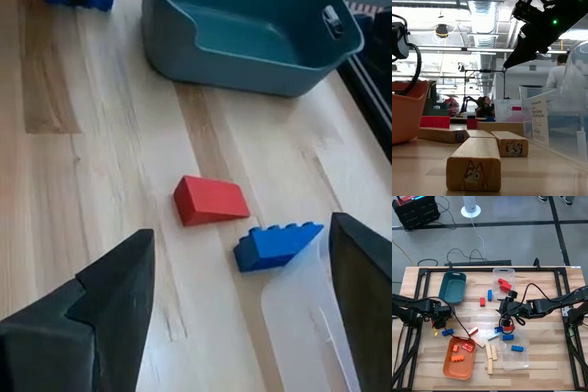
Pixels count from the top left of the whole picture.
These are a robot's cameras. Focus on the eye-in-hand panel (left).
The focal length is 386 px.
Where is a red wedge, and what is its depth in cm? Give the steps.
Pixel: (208, 199)
Endpoints: (207, 179), (213, 222)
Size in the image = √((213 − 207)² + (222 − 179)²) = 43 px
Actual size ≈ 3.3 cm
Depth = focal length × actual size / size in the image = 386 × 3.3 / 43 = 29.6 cm
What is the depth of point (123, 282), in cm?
7.1
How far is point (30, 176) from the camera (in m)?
0.267
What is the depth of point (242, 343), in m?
0.253
